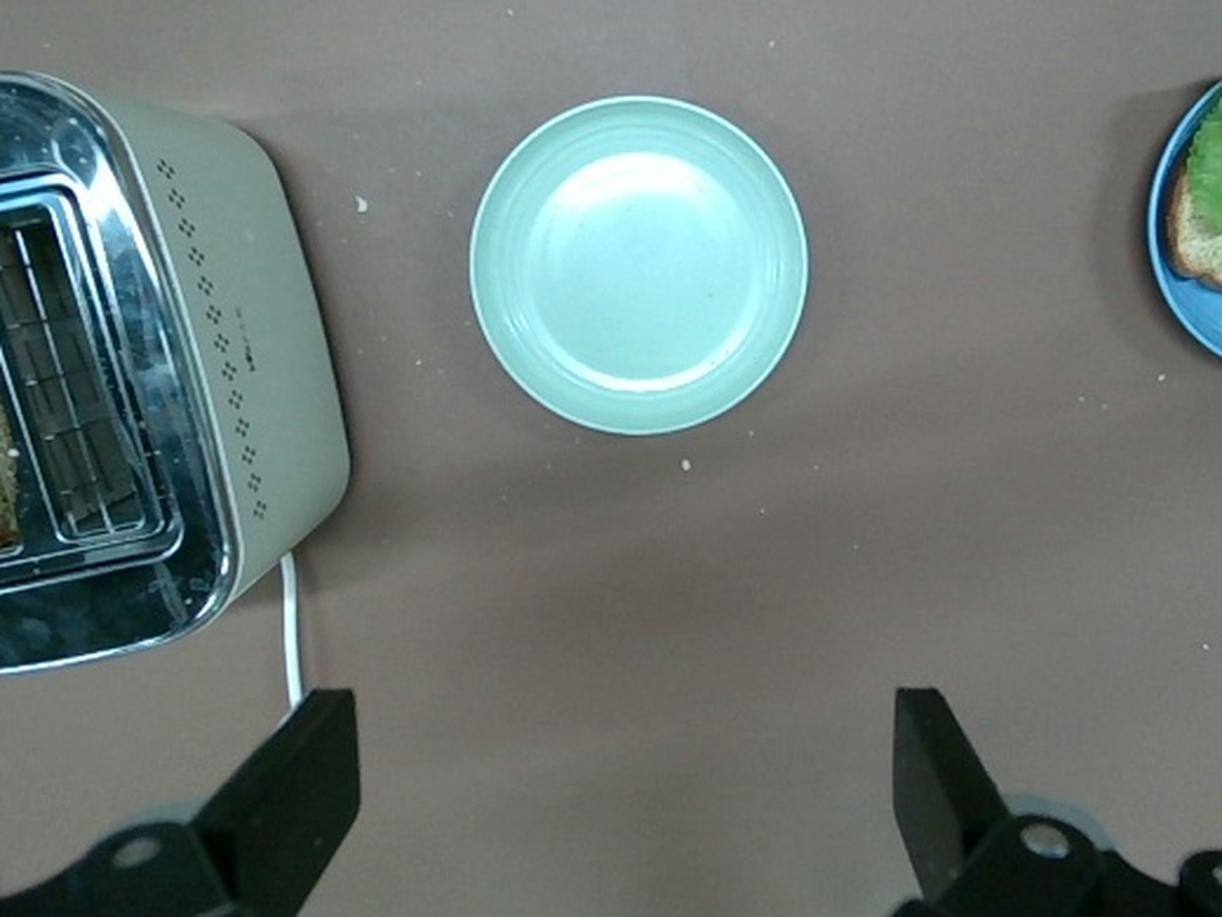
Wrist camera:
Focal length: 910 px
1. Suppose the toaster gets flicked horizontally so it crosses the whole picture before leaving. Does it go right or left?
Right
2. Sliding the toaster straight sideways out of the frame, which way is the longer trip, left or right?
Right
